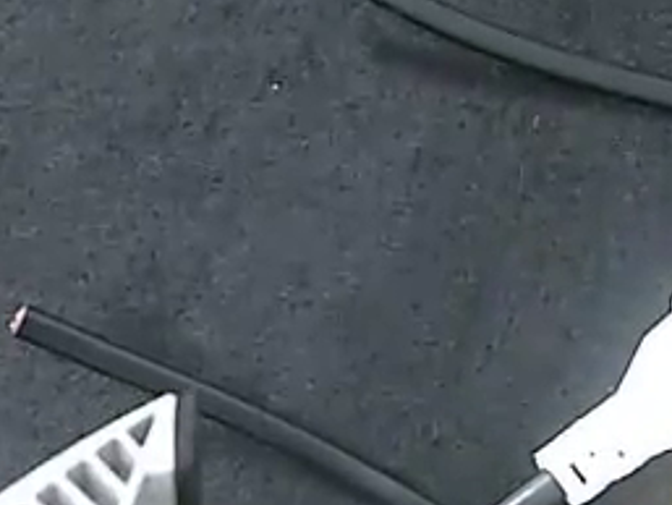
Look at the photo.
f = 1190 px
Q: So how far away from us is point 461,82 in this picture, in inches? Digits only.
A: 8.1
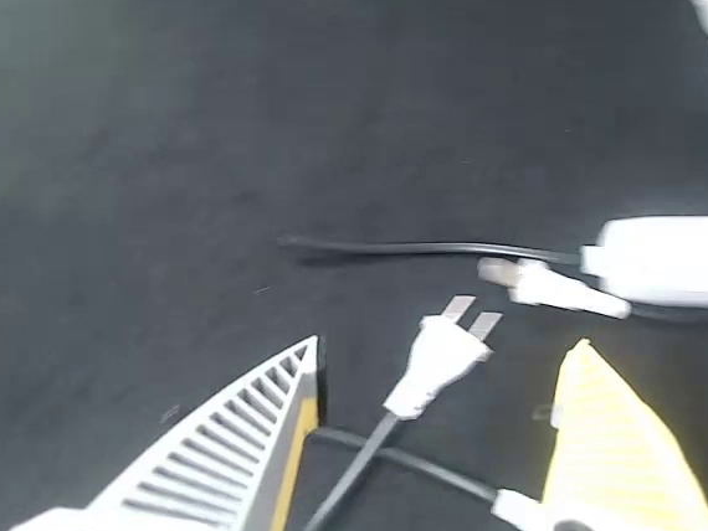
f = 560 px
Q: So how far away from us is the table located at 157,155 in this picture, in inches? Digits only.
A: 11.1
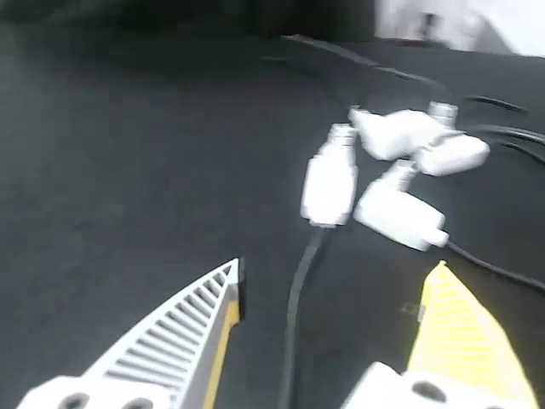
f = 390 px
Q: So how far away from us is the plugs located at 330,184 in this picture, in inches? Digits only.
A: 10.6
